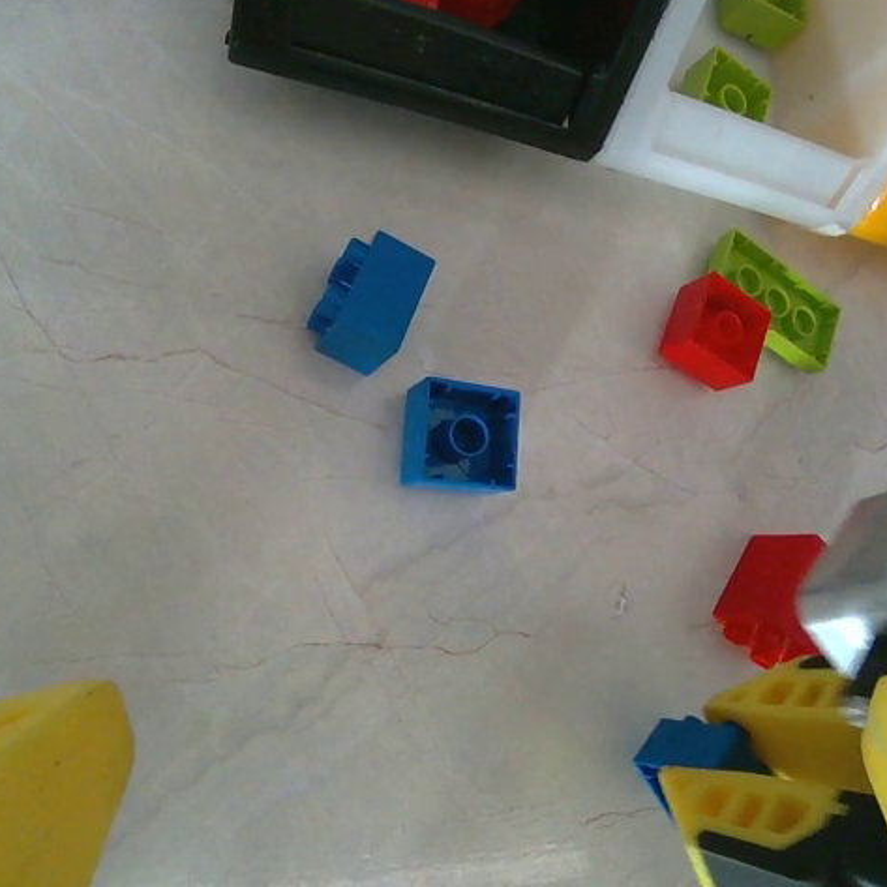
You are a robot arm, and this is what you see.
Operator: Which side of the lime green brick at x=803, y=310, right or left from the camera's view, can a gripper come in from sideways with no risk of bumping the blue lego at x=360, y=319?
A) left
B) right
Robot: B) right
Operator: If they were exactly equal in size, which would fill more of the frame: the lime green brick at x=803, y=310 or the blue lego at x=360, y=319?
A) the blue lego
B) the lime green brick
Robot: A) the blue lego
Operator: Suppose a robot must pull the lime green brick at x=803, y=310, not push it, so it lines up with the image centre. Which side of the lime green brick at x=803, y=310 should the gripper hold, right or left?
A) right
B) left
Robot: B) left
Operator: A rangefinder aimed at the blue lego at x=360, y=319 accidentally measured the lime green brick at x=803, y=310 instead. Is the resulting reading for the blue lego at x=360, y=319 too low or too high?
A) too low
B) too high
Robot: B) too high
